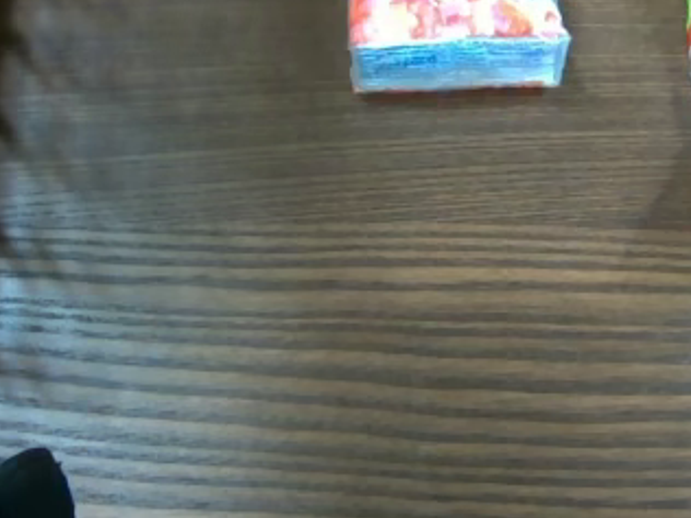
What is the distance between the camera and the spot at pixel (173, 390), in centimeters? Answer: Roughly 22 cm.
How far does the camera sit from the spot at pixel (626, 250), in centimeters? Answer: It's roughly 22 cm from the lens.
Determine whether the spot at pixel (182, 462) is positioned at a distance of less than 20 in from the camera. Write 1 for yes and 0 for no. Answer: 1
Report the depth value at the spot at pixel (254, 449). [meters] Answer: 0.21 m, roughly.
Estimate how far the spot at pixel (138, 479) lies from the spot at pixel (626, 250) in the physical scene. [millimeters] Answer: Close to 163 mm.
